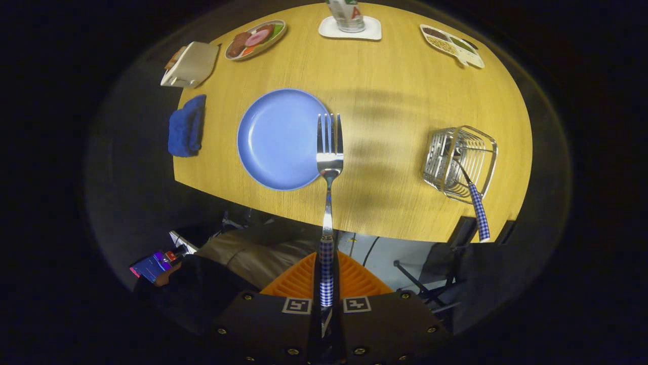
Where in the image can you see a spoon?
(478, 210)

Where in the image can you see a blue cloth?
(186, 126)

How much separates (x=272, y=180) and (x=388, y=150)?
226 mm

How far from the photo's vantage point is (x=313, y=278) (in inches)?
3.80

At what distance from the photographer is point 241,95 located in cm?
30.0

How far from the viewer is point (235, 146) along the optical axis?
34.0cm

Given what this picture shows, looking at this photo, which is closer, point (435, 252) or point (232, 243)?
point (232, 243)

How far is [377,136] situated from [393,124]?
0.038 metres

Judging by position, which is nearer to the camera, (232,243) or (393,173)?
(393,173)

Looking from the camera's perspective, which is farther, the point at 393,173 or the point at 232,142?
the point at 232,142

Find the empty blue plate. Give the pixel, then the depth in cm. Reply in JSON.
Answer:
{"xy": [276, 139], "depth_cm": 30.2}

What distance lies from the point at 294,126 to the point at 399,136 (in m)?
0.189

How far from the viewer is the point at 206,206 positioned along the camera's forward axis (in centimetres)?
106.7

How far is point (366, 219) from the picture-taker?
1.016ft

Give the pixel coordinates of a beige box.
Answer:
[192, 64]

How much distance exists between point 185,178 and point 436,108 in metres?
0.762

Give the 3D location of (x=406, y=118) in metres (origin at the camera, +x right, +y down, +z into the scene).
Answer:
(0.136, -0.139, 0.239)

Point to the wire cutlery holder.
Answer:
[462, 159]

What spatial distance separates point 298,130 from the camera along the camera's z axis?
11.28 inches

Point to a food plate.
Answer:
[256, 40]

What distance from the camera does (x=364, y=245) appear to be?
1185 millimetres

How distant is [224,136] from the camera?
342 millimetres

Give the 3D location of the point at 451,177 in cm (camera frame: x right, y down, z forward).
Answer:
(21.7, -2.4, 23.3)
